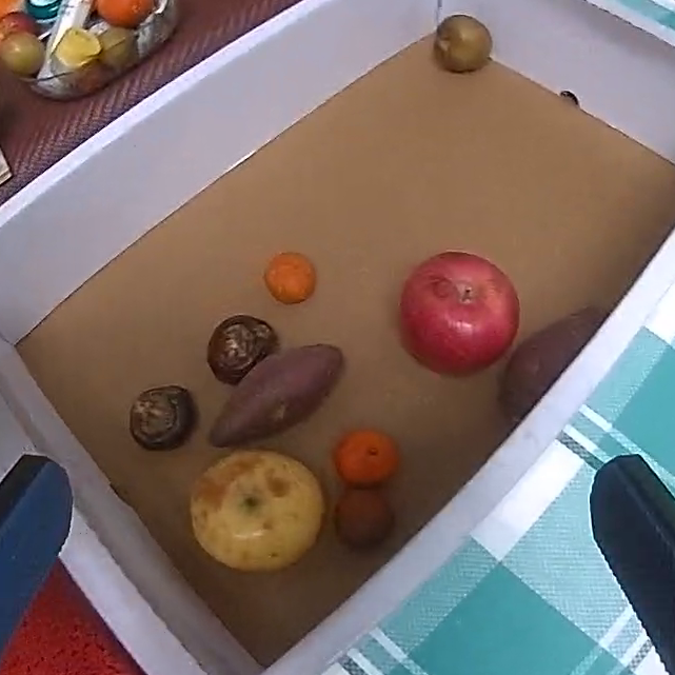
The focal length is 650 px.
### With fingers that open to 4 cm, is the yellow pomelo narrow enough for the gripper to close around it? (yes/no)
no

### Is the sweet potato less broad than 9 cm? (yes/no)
yes

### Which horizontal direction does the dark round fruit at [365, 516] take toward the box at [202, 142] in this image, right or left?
left

